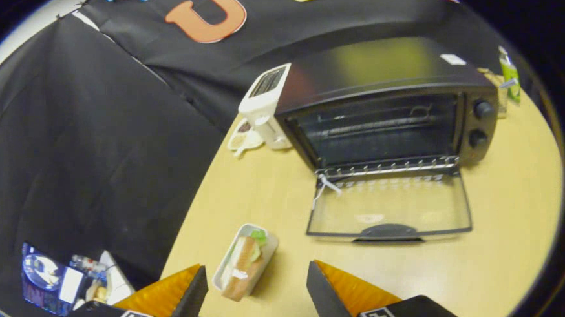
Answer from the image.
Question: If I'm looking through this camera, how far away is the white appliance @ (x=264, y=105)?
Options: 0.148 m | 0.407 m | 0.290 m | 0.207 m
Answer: 0.407 m

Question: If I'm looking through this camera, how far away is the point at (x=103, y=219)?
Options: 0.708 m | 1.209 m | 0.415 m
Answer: 0.708 m

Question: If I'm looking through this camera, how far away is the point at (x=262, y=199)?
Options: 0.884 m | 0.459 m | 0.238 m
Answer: 0.459 m

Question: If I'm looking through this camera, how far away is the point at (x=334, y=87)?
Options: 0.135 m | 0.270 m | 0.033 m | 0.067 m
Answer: 0.270 m

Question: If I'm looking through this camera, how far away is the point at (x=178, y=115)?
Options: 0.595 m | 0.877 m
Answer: 0.877 m

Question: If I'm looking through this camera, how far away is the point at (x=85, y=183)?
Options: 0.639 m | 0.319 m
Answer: 0.639 m

